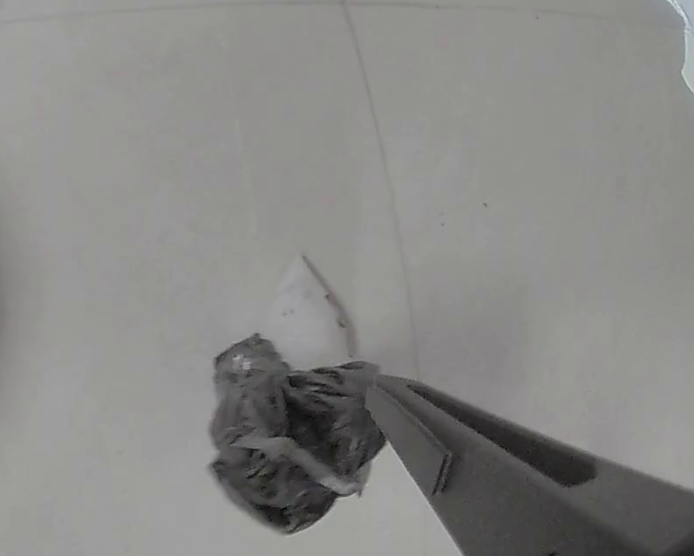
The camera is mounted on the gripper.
* **pixel 110,171 depth from viewpoint (centimetres):** 28.0
* **pixel 190,531 z distance from camera (centimetres):** 31.3
* **closer: pixel 40,117 or pixel 329,243:** pixel 40,117
* **camera-to-pixel 261,219 distance (centimetres):** 33.1
* **Distance (pixel 110,171, pixel 329,243) (centimetres):** 17.4
* **d(pixel 221,548, pixel 40,117) (centimetres):** 35.1
* **pixel 190,531 / pixel 381,229 distance (centimetres):** 26.9
